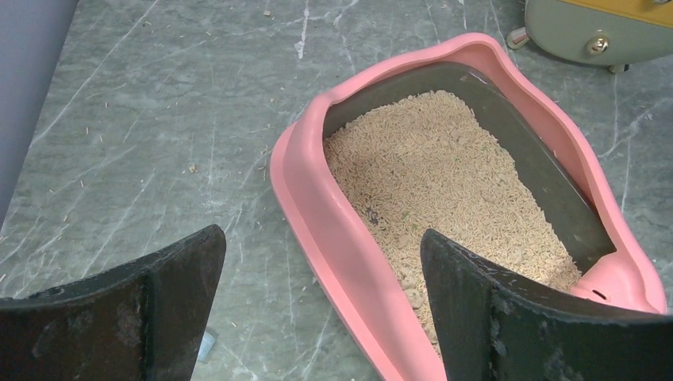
Operator: Is the distance from the camera to pixel <314, 313> smaller than the distance from the camera to pixel <346, 302>?
Robot: No
Operator: how far apart pixel <371, 112> and pixel <180, 280>
[cm]
Robot: 31.2 cm
Operator: What is the range offset of pixel <180, 280> behind pixel <68, 361> (cm)?
Robot: 4.3 cm
Operator: depth check: pixel <468, 142> beyond pixel <398, 276>?
Robot: Yes
Operator: Looking at this photo, what's the depth of pixel <371, 112> (cm)?
Robot: 38.1 cm
Operator: How far apart, point to point, are pixel <314, 313> and pixel <346, 302> (cm)?
Robot: 7.2 cm
